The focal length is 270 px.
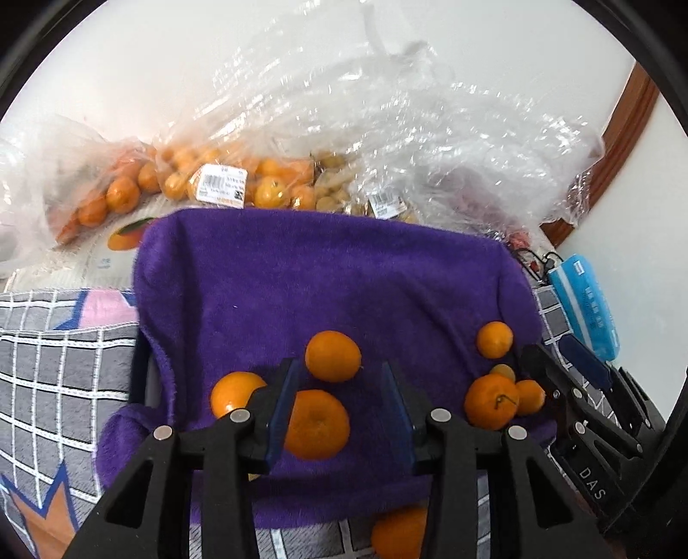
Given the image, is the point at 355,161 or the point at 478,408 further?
the point at 355,161

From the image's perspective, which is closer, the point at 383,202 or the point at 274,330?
the point at 274,330

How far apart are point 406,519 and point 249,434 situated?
0.115 m

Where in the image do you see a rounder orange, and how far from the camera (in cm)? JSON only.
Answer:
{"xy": [333, 356], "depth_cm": 15.2}

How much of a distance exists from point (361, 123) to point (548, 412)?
32.2 centimetres

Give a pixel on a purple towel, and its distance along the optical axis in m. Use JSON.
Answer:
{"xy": [327, 275], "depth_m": 0.212}

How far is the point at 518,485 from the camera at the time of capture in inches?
1.66

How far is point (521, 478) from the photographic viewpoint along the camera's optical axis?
44 millimetres

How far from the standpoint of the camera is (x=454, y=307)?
22.9cm

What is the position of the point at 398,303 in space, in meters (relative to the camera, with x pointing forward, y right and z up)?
(0.215, 0.048, -0.004)

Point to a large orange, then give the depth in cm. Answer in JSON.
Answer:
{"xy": [318, 426], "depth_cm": 12.4}

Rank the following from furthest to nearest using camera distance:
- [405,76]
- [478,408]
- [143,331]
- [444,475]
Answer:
[405,76] > [478,408] > [143,331] > [444,475]

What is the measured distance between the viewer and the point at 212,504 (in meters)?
0.039

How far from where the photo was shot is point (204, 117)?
17.7cm

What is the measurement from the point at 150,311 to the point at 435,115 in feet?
0.892

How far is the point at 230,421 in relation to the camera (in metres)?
0.070

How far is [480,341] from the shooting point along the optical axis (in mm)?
202

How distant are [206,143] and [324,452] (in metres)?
0.270

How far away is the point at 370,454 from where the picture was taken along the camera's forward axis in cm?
14.7

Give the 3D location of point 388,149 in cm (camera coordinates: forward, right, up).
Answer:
(21.3, 4.5, 13.8)
